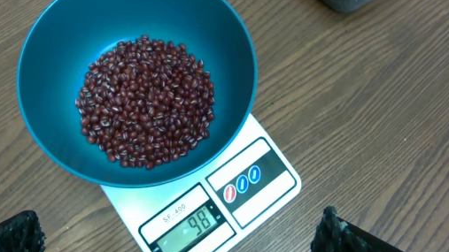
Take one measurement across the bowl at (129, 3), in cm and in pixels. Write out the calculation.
Real size: about 16.5 cm
Edge pixels: (17, 78), (257, 78)
Size in pixels = 257 - 17 = 240 px
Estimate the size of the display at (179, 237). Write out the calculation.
Real size: about 5.1 cm
Edge pixels: (162, 250), (211, 215)
Size in pixels = sqrt((211 - 162)^2 + (250 - 215)^2) = 60 px
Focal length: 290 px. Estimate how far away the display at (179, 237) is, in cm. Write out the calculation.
Distance = focal length * real size / size in pixels = 290 * 5.1 / 60 = 24.6 cm
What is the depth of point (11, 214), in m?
0.27
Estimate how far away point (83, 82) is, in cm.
25.8
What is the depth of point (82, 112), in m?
0.25
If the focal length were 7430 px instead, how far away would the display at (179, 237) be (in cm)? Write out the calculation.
Distance = focal length * real size / size in pixels = 7430 * 5.1 / 60 = 631.5 cm
